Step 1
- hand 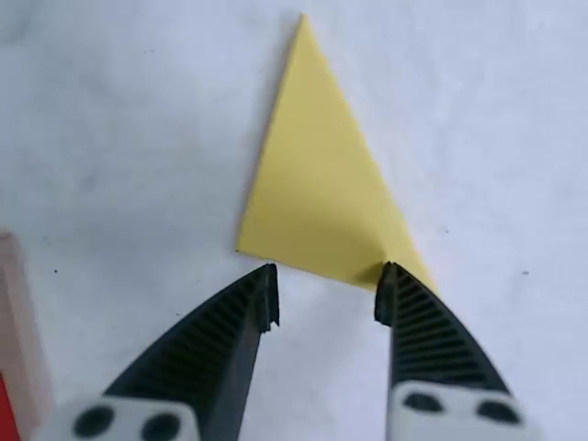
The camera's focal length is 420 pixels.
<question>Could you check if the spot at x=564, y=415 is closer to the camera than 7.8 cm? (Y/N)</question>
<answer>N</answer>
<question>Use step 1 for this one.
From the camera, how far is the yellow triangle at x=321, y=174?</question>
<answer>14.1 cm</answer>
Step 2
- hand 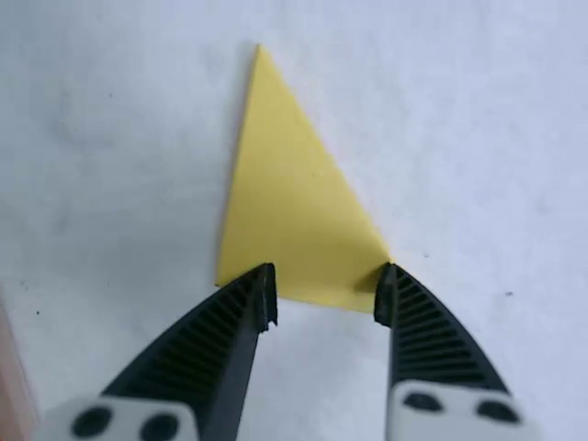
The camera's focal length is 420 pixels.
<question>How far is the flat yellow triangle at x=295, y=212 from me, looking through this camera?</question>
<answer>13.6 cm</answer>
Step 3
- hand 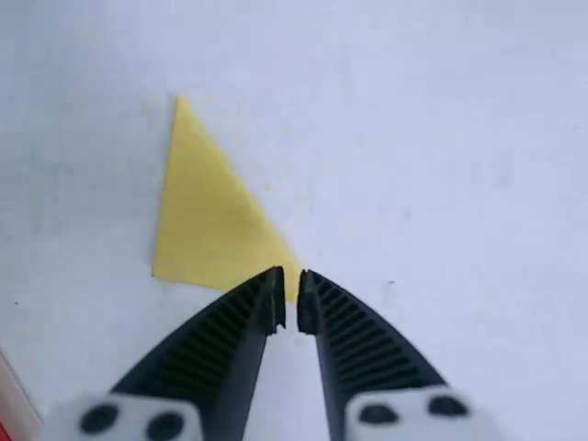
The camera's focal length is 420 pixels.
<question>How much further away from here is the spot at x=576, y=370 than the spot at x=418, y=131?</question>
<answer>3.7 cm</answer>
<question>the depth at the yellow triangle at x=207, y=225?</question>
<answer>18.7 cm</answer>
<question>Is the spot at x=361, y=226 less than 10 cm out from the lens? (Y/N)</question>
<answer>N</answer>
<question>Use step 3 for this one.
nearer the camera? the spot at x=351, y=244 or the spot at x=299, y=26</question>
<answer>The spot at x=299, y=26</answer>
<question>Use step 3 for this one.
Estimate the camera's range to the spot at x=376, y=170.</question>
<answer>18.1 cm</answer>
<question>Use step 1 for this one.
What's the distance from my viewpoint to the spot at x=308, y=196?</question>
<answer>14.3 cm</answer>
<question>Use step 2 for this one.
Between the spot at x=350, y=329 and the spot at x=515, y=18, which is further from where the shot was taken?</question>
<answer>The spot at x=350, y=329</answer>
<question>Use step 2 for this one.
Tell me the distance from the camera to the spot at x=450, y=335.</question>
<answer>9.5 cm</answer>
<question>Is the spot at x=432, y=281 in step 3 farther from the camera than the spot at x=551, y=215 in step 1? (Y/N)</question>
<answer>Y</answer>
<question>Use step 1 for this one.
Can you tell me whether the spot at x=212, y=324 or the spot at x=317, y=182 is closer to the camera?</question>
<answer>The spot at x=212, y=324</answer>
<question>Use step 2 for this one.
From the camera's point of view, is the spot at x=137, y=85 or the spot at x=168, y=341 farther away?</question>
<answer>The spot at x=137, y=85</answer>
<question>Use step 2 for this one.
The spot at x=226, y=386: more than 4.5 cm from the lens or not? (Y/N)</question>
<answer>Y</answer>
